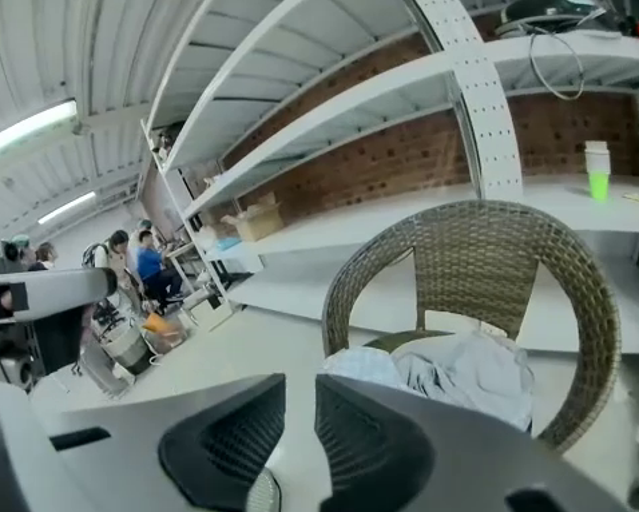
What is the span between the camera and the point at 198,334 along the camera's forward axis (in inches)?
61.51

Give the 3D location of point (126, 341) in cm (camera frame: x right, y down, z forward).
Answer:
(-158.7, 67.9, 107.4)

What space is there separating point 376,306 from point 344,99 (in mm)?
862

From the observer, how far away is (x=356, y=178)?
4.210 feet

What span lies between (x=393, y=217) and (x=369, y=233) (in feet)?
0.434

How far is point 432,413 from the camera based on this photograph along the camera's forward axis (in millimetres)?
66

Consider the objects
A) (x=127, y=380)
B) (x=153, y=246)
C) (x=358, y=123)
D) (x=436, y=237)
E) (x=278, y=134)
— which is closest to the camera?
(x=436, y=237)

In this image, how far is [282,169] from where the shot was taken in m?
1.483

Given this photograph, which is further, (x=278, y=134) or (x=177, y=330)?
(x=177, y=330)

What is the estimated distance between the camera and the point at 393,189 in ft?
3.888

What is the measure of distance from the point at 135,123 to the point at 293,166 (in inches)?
120.78

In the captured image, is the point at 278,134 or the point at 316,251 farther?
the point at 316,251

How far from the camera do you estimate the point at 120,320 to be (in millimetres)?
2597

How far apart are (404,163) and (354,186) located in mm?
353

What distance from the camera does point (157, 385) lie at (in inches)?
38.86

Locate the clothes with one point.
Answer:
(464,376)

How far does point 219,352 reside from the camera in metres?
1.235

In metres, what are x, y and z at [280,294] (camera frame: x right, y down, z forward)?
(-0.293, 0.289, 1.426)
